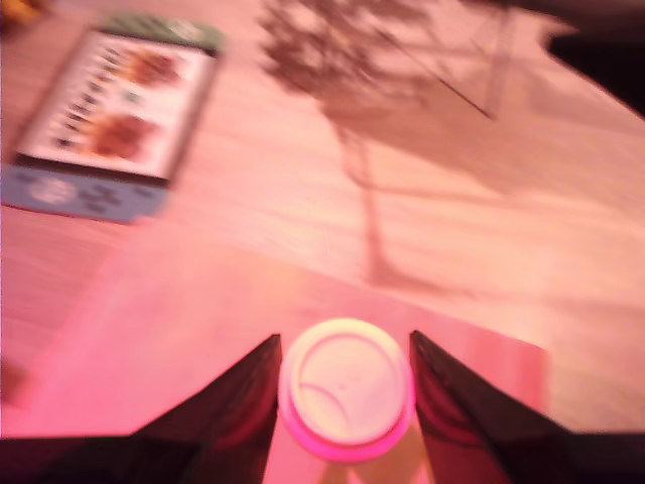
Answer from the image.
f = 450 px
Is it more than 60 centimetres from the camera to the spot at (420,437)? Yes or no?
no
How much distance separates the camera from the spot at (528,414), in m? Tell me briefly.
The z-distance from the camera to the spot at (528,414) is 0.081 metres.
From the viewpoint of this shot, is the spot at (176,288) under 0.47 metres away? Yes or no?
yes
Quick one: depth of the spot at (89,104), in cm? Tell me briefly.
From where the picture was taken, the spot at (89,104) is about 134.7 centimetres away.
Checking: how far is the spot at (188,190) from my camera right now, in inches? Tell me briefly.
Along the camera's viewing axis, the spot at (188,190) is 48.5 inches out.
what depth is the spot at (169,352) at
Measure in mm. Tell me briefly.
Looking through the camera, the spot at (169,352) is about 258 millimetres away.
